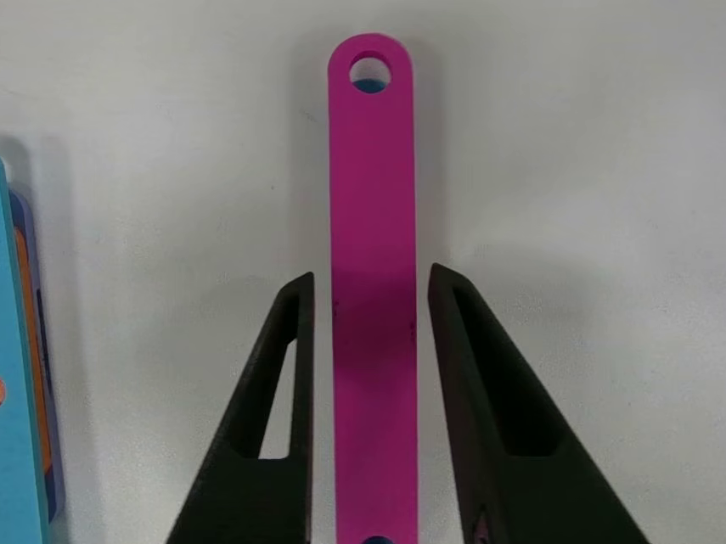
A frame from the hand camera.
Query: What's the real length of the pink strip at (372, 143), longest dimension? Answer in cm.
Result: 11.5cm
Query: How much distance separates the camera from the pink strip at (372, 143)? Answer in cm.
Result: 12.5cm
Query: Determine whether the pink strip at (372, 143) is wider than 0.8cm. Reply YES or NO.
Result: YES
